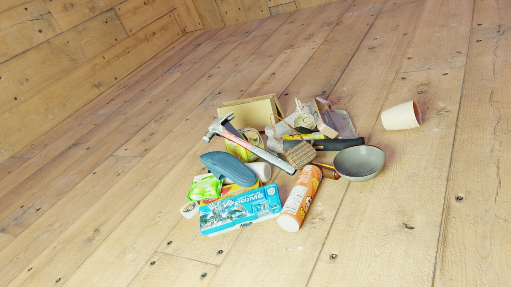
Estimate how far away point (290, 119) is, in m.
1.401
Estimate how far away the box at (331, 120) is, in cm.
127.7
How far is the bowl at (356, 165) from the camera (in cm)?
105.5
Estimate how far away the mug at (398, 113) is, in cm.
118.1
